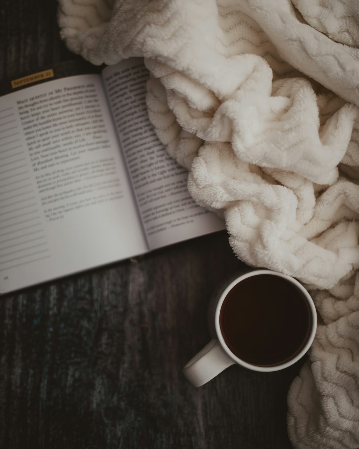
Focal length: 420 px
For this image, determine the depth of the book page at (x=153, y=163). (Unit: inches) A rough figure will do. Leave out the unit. 16
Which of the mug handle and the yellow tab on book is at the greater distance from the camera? yellow tab on book
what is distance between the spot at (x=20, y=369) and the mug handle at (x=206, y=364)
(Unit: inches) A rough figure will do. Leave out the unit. 8
